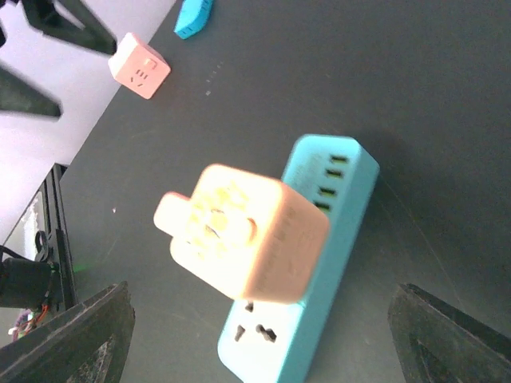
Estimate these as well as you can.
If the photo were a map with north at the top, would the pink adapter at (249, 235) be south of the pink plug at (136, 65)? Yes
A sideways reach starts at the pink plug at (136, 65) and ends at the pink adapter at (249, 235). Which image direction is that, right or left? Right
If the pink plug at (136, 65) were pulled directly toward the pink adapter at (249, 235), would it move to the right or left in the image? Right
